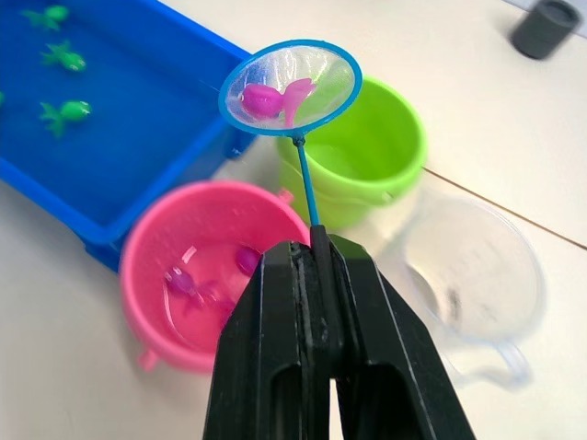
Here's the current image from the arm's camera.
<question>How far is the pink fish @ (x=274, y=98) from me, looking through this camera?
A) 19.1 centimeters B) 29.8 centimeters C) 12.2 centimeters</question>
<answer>A)</answer>
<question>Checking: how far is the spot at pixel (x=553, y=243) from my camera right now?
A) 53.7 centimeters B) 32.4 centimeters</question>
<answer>B)</answer>
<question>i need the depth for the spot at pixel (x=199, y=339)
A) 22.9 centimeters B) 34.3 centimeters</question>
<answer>A)</answer>
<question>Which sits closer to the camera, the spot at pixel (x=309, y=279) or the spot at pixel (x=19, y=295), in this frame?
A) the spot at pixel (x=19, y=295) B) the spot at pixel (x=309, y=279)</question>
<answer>B)</answer>
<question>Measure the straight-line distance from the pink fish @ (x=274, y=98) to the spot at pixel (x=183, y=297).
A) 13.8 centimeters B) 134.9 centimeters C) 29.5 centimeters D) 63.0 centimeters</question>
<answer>A)</answer>
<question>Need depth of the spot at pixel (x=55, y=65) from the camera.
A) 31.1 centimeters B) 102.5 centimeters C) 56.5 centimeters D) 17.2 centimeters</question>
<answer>A)</answer>
